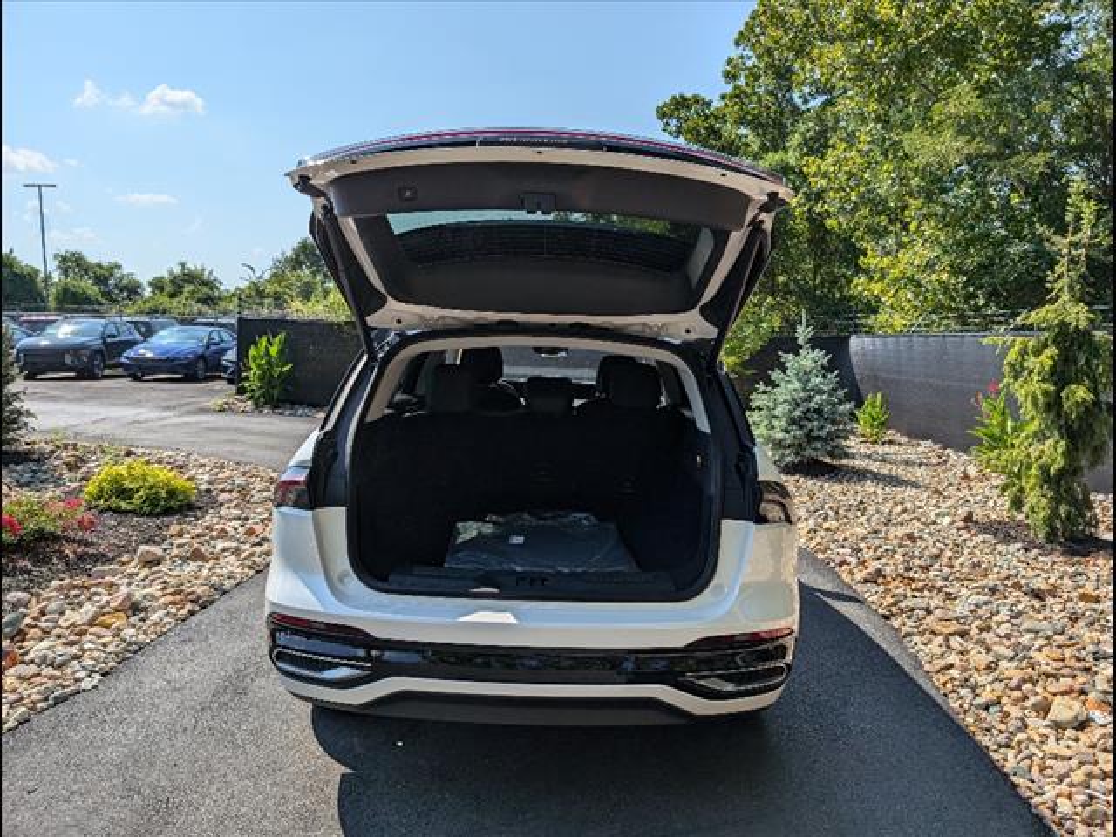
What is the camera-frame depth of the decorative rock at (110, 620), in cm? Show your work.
Opposite edges: (94, 624), (126, 616)
Physical size across the view: about 16.8 cm
Size in the image = sqrt((126 - 94)^2 + (624 - 616)^2) = 33 px
Focal length: about 830 px
Distance from the camera = focal length * physical size / size in the image = 830 * 16.8 / 33 = 422.5 cm
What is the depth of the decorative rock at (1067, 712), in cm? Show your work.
Opposite edges: (1046, 716), (1088, 716)
Physical size across the view: about 17.3 cm
Size in the image = 1088 - 1046 = 42 px
Distance from the camera = focal length * physical size / size in the image = 830 * 17.3 / 42 = 341.9 cm
